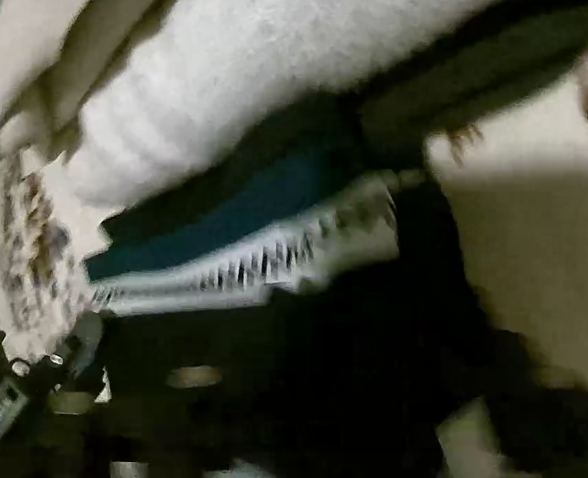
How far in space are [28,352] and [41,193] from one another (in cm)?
39.7

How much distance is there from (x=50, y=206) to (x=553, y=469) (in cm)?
45.3

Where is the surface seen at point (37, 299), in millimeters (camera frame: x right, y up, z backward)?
(-350, -90, -492)

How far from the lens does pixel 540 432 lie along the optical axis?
0.208 feet

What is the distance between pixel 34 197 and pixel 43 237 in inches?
2.22

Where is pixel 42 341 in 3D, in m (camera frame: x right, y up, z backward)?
(-0.366, -0.155, -0.518)

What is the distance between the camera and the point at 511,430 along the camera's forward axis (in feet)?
0.217

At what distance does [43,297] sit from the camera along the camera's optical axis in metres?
0.466

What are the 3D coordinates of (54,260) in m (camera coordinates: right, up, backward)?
(-0.259, -0.030, -0.400)

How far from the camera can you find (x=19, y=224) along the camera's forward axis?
0.515m

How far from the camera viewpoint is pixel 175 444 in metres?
0.073

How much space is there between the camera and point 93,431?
0.252ft

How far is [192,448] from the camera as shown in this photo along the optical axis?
0.072 meters

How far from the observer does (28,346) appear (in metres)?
0.624

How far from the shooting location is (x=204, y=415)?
3.17 inches
